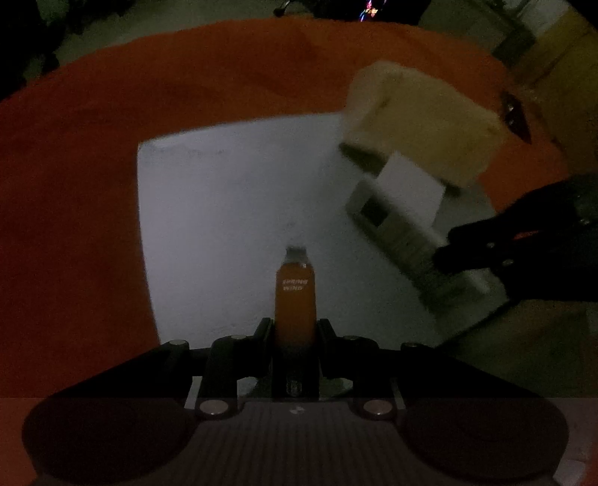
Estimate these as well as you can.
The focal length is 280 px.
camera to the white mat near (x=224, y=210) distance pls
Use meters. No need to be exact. 0.21 meters
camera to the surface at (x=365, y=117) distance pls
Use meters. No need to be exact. 0.20 meters
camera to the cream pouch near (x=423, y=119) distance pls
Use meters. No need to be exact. 0.19 meters
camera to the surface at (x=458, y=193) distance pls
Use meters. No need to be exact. 0.26 meters
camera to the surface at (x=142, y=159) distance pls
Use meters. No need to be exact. 0.21 meters
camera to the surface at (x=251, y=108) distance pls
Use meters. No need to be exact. 0.29 meters
